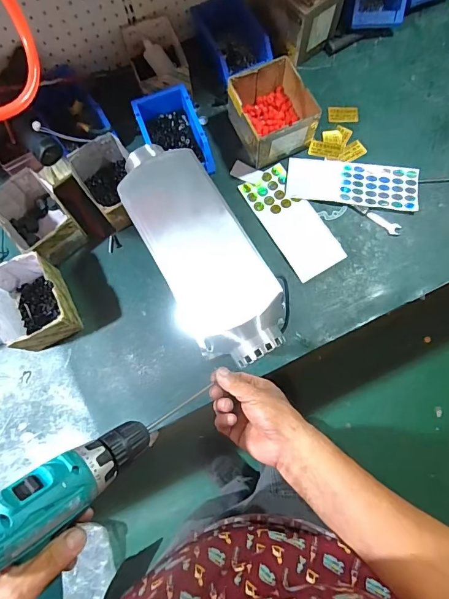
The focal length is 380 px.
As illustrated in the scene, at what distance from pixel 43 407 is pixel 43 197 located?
41.6 cm

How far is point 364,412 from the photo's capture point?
4.505 ft

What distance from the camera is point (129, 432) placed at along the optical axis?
38.4 cm

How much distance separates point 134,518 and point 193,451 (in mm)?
305

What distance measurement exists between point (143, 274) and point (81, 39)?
0.487 metres

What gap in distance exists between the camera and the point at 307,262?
0.741m

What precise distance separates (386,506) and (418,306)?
117.2 cm

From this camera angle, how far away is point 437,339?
1.373 m

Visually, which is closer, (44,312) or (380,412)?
(44,312)

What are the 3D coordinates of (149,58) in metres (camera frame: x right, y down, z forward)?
(-0.156, -0.498, 0.776)

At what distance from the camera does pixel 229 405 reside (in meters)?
0.473

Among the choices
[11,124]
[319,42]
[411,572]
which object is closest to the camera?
[411,572]

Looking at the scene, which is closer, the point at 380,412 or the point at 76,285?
the point at 76,285

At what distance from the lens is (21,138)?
2.361ft

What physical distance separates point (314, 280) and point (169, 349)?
312mm

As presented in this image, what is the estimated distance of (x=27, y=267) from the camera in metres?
0.708

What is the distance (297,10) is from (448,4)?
40.3 centimetres

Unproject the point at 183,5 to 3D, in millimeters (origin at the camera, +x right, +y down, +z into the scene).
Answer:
(-87, -619, 789)

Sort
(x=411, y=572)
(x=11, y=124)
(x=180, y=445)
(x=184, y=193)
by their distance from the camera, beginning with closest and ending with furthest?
(x=411, y=572) → (x=184, y=193) → (x=11, y=124) → (x=180, y=445)

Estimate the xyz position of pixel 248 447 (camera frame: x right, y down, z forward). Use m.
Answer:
(0.029, 0.179, 0.455)

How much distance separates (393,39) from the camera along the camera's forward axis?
0.835 m

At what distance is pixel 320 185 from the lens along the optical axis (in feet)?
2.548

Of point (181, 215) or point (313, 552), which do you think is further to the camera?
point (181, 215)
